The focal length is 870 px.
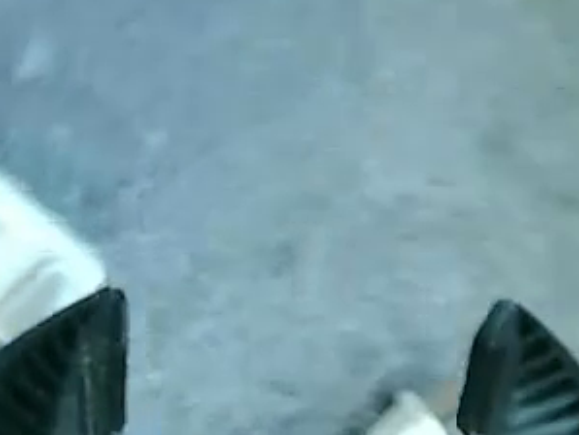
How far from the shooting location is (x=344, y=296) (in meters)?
0.253

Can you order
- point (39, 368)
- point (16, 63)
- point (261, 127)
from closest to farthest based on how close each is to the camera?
point (39, 368), point (16, 63), point (261, 127)

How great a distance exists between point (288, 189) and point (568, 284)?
0.304ft

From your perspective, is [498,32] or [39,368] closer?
[39,368]

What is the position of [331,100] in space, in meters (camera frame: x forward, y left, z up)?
(0.237, -0.011, 0.032)

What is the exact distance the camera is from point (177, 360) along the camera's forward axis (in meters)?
0.243

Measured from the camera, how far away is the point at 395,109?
24.3 cm

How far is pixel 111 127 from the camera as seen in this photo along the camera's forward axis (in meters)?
0.222

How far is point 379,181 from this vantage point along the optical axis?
247mm

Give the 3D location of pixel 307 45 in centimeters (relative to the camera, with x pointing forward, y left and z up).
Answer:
(23.1, -0.5, 4.6)

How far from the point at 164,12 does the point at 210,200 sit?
52 mm

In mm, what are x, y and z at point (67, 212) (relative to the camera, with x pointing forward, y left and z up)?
(225, 58, 1)

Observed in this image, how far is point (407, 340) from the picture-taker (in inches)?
10.32

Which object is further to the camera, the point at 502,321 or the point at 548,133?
the point at 548,133

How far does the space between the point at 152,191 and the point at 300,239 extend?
44mm

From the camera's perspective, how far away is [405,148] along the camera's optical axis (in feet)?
0.810

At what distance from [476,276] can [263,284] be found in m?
0.064

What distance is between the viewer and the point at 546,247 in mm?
268

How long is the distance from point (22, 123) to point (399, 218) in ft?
0.352

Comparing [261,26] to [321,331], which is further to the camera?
[321,331]

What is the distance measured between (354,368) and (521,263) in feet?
0.190

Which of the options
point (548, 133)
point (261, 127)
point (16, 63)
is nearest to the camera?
point (16, 63)

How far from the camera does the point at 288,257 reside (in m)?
0.245
